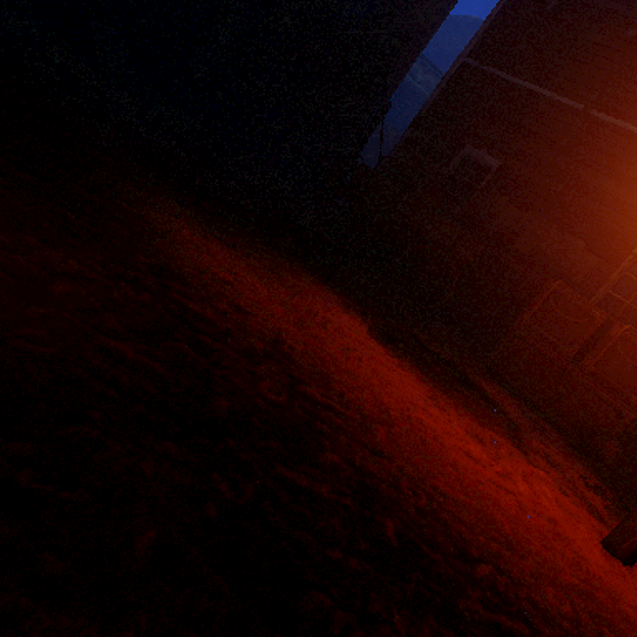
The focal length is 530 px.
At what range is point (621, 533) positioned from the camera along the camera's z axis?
470 centimetres

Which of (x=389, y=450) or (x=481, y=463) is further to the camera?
(x=481, y=463)

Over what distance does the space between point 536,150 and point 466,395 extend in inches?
275

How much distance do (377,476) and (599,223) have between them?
30.2ft

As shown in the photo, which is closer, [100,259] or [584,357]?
[100,259]

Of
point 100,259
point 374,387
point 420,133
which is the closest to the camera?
point 100,259

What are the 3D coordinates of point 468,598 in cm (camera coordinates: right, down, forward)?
(67, 125, 265)

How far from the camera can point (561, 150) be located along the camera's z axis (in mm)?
10880

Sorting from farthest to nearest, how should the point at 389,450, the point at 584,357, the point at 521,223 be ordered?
the point at 521,223
the point at 584,357
the point at 389,450

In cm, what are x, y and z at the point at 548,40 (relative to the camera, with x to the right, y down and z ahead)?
(490, -600, 1124)

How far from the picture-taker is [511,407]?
7.60 meters

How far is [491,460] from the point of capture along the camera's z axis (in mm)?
4836

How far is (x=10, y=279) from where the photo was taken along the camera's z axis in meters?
2.29

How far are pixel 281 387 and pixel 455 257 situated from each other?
23.4ft

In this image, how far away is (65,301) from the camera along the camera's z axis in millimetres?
2465

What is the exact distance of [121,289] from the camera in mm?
2929

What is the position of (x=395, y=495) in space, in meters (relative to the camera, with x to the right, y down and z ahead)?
(0.40, 0.94, 3.07)

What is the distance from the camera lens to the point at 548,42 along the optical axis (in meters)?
11.2

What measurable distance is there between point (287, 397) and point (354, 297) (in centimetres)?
417

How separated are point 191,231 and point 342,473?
290 centimetres

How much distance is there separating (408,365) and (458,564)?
3069 mm

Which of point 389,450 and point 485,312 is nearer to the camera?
point 389,450

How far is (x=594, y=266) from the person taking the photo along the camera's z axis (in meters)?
10.3
